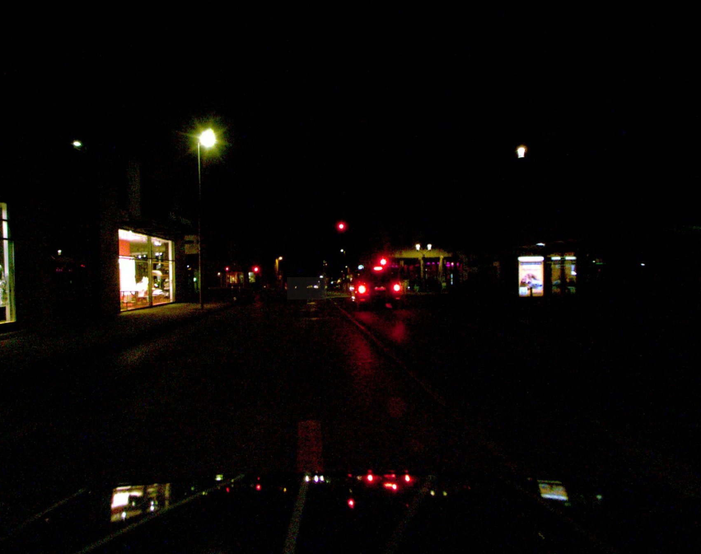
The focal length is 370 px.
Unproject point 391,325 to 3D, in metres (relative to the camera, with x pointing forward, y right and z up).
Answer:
(12.47, 1.28, -1.60)

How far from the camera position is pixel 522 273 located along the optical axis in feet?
61.6

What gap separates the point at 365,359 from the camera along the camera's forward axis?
7.46m

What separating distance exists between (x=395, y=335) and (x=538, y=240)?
32943 millimetres

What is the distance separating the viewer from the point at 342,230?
34288 mm

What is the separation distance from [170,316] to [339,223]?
69.9 ft

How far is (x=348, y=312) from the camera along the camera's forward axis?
1699 centimetres

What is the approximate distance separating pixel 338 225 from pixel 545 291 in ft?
62.7

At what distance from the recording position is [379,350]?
833 centimetres

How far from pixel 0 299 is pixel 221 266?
143 ft

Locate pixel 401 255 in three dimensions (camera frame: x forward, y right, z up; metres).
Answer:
(39.37, 5.13, 2.15)

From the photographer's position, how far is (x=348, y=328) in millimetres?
11769

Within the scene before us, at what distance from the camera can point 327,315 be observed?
15968 millimetres

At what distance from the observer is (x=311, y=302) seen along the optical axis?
24227mm

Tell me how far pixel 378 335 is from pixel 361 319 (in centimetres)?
368

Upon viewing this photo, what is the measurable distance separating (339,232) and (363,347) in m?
26.1

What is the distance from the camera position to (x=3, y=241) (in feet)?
30.2

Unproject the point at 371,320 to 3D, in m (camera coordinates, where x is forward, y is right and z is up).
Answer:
(13.98, 0.72, -1.60)
